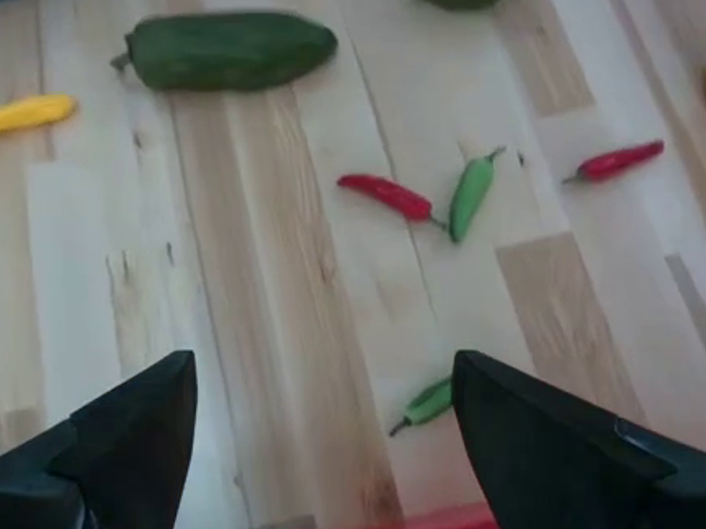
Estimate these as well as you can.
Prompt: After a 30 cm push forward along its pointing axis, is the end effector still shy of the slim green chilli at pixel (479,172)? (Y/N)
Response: N

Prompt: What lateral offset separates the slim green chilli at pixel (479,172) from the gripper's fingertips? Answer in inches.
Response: 4.1 to the right

